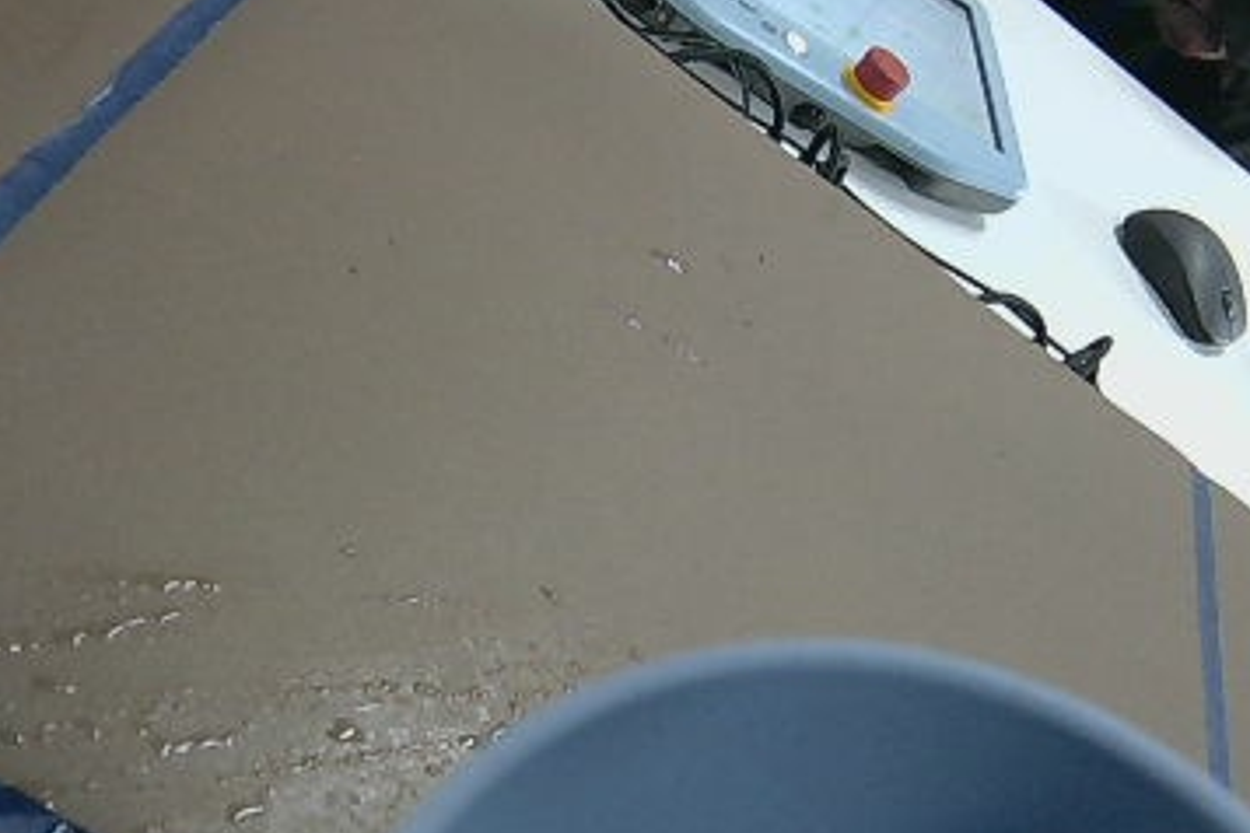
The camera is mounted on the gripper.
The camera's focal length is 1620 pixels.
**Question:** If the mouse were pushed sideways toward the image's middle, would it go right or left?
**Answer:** left

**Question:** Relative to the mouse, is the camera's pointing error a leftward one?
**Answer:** yes

